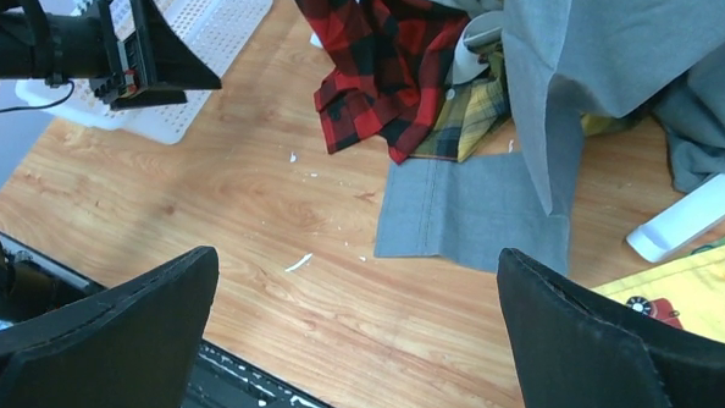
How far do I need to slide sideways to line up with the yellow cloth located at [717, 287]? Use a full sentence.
The lateral offset of the yellow cloth located at [717, 287] from the gripper fingertips is 273 mm to the right.

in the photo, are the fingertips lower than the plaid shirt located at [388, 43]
Yep.

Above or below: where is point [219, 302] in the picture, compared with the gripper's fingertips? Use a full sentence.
Point [219, 302] appears below the gripper's fingertips in the picture.

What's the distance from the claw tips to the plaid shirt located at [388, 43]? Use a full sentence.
The plaid shirt located at [388, 43] sits 387 mm from the gripper's fingertips.

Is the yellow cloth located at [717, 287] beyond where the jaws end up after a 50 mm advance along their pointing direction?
yep

